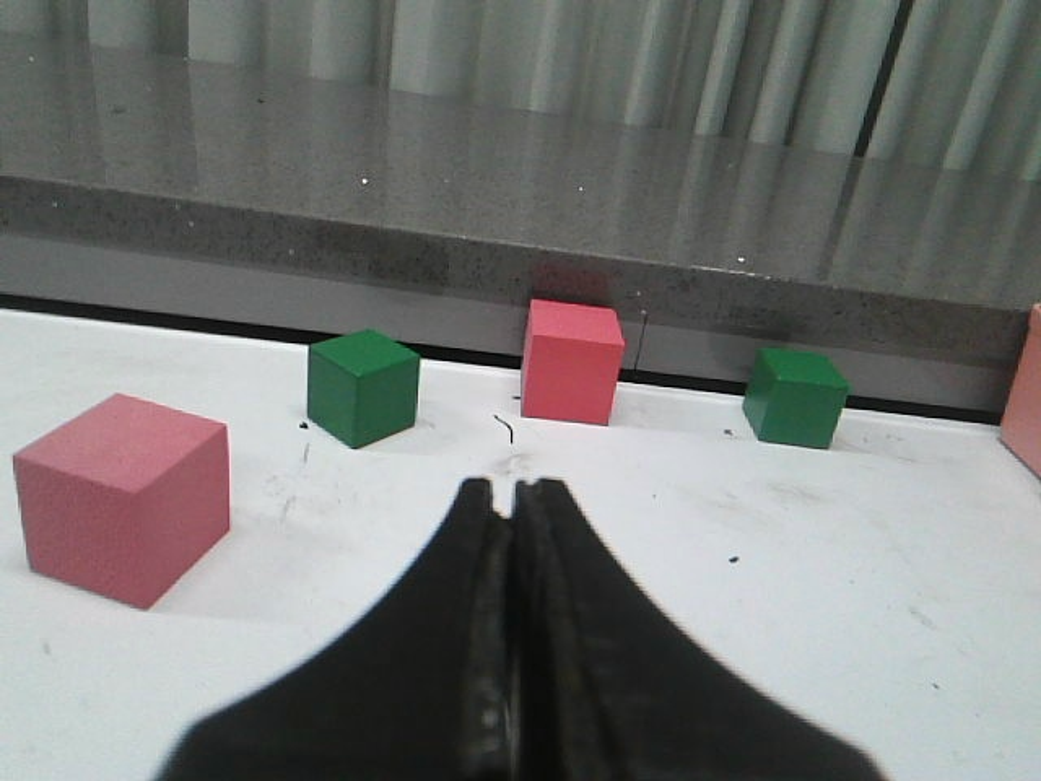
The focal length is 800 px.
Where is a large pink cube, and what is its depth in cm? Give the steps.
Location: (121, 497)
Opposite edges: (13, 466), (228, 529)
Apparent size = sqrt((228 - 13)**2 + (529 - 466)**2) = 224 px
Real size ~ 9.5 cm
Distance = focal length * real size / apparent size = 800 * 9.5 / 224 = 33.9 cm
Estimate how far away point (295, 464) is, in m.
0.45
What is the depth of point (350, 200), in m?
0.59
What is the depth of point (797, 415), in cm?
53.1
